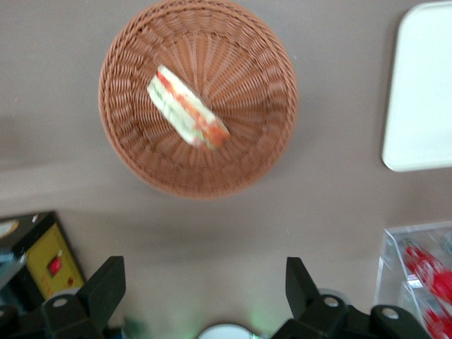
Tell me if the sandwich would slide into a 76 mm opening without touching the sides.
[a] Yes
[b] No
a

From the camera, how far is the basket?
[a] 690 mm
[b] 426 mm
b

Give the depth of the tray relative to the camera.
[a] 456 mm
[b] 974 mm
a

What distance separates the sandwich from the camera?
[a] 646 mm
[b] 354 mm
b

